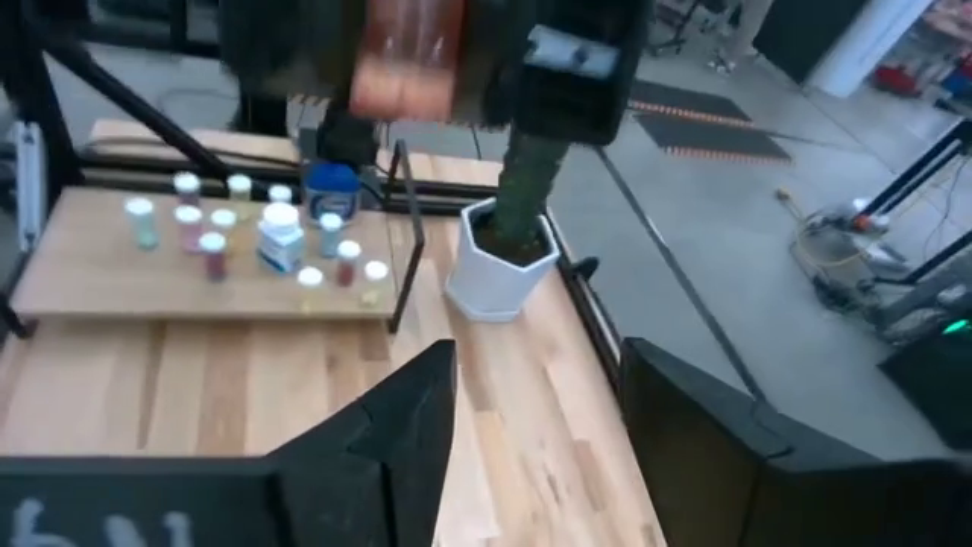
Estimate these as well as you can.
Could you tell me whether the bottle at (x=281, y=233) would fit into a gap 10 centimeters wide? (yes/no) yes
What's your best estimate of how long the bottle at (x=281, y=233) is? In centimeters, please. approximately 8.6 centimeters
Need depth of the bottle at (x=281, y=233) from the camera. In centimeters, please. approximately 58.5 centimeters
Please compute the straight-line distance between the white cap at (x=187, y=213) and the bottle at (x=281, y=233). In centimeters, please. approximately 12.6 centimeters
